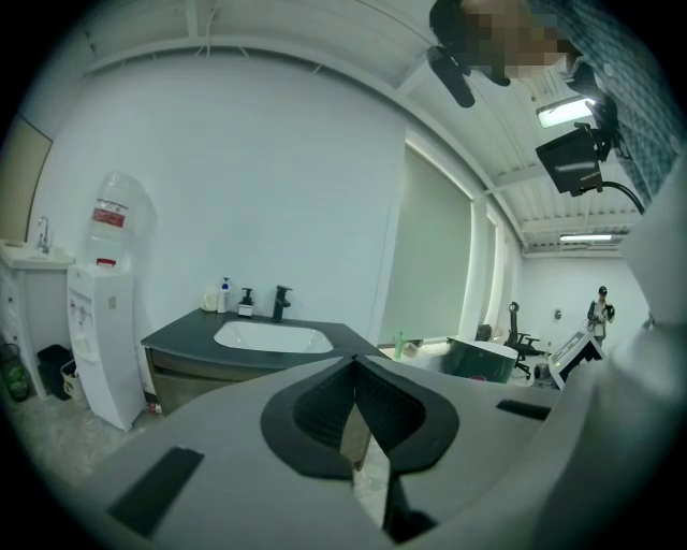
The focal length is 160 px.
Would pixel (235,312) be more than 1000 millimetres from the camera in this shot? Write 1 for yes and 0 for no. 0
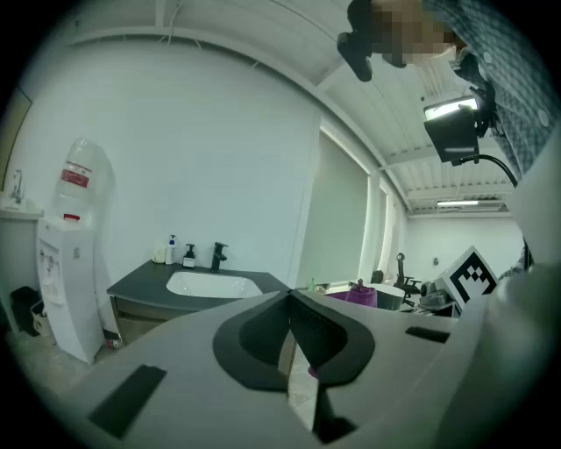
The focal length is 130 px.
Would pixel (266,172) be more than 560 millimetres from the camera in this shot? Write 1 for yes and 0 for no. 1
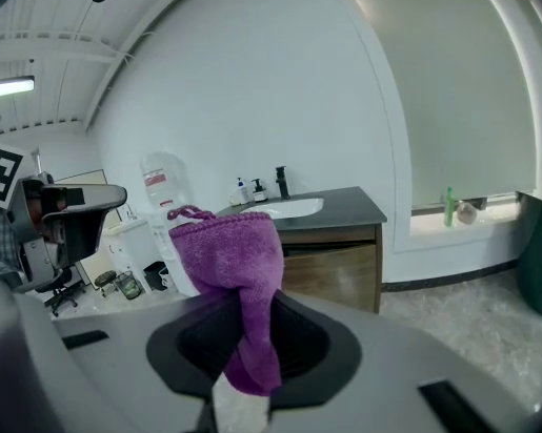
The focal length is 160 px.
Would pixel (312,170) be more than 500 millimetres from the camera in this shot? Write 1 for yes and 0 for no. 1
